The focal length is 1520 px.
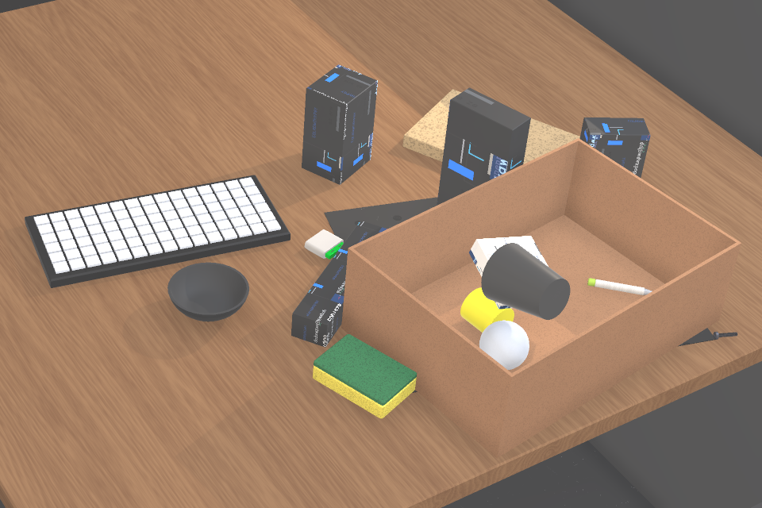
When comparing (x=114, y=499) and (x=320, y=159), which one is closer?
(x=114, y=499)

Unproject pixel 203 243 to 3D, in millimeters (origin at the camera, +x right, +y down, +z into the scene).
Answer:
(-216, -13, 1855)

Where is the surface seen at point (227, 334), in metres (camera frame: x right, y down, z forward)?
(-0.177, 0.093, 1.754)

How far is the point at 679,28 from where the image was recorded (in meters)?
2.19

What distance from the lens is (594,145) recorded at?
6.498 ft

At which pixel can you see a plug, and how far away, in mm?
[324, 244], 1878 mm

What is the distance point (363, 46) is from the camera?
7.469ft

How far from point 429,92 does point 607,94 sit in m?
0.26

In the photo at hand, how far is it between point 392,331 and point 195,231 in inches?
12.53

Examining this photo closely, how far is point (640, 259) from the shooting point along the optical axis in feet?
6.24

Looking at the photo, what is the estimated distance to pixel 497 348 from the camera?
170.3cm

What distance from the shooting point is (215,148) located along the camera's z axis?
204.0 centimetres

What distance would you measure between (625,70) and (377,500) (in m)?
0.96

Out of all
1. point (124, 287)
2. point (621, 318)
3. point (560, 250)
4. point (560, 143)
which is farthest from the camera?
point (560, 143)

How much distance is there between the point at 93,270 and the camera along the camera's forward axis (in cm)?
180.2

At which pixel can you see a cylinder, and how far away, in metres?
(483, 310), 1.760 metres

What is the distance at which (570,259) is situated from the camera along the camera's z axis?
6.261 feet

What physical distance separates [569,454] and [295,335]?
1052 millimetres
